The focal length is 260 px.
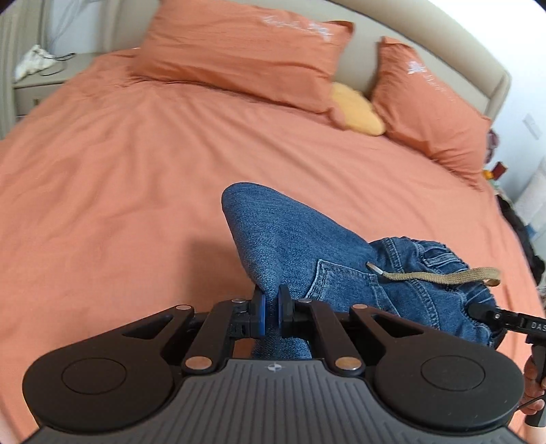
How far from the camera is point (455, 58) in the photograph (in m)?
0.73

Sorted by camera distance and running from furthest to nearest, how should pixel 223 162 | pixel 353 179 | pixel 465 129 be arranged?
1. pixel 465 129
2. pixel 353 179
3. pixel 223 162

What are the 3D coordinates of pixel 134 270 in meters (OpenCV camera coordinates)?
(-0.175, 0.055, 0.275)

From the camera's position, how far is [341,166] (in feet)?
1.87

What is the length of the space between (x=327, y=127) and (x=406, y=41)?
1.993 ft

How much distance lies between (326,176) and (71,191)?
0.49 m

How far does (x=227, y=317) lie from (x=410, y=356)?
0.205 feet

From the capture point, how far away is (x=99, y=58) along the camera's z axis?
0.64 m

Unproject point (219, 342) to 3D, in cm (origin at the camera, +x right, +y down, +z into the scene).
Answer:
(-1.7, 3.5, 6.9)

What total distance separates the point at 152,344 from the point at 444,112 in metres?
1.07

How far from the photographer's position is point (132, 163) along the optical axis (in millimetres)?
383

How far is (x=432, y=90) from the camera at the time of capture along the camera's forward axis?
717mm

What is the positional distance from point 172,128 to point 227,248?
31.7 centimetres

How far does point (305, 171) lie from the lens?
51.4cm

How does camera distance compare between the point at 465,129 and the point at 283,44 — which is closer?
the point at 283,44

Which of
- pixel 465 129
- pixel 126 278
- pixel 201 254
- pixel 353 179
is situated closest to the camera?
pixel 126 278

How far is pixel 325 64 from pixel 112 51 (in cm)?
87.1

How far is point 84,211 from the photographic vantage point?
0.29 m

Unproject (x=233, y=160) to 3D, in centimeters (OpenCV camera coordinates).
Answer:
(-8.1, -12.8, 47.2)

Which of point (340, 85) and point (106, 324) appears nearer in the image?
point (106, 324)

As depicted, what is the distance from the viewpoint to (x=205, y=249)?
0.34 m

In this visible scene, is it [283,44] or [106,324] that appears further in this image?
[283,44]

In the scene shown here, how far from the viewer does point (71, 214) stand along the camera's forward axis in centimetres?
27.7
